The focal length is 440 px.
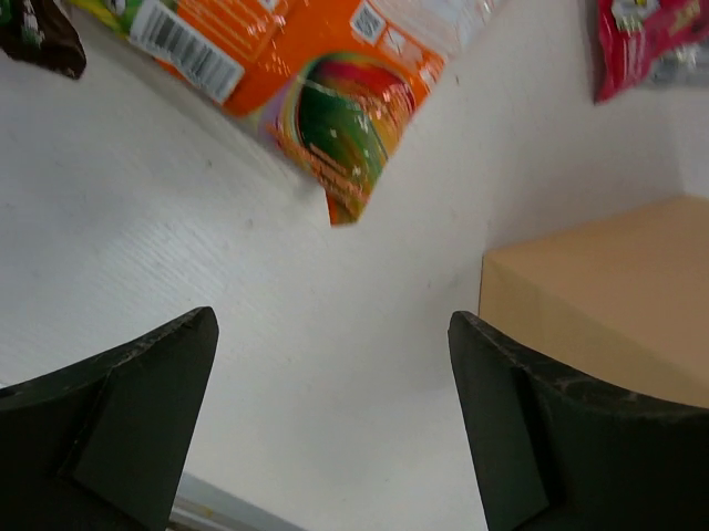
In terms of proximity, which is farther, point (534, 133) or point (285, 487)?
point (285, 487)

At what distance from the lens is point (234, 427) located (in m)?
0.26

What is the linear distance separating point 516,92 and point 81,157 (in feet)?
0.74

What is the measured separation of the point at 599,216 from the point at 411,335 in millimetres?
171

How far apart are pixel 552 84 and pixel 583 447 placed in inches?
9.88

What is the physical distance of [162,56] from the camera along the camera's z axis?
5.92 inches

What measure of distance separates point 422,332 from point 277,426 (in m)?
0.11

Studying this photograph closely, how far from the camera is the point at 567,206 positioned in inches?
11.96

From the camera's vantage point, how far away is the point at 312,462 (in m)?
0.30

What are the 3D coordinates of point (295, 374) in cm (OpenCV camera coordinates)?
(-3.1, 6.4, 26.6)

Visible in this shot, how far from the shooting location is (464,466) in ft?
1.27

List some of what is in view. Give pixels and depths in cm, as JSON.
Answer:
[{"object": "dark purple packet", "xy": [39, 33], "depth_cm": 13.4}, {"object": "orange packet", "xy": [320, 100], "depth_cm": 16.6}]

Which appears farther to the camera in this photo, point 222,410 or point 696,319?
point 222,410

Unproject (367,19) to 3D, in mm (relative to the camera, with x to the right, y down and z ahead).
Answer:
(8, -96, 165)

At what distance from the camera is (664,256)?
0.864ft

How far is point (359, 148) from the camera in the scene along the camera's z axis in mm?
180

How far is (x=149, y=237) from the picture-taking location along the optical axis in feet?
0.65

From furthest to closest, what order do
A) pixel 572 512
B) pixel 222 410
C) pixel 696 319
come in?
pixel 222 410 > pixel 696 319 > pixel 572 512
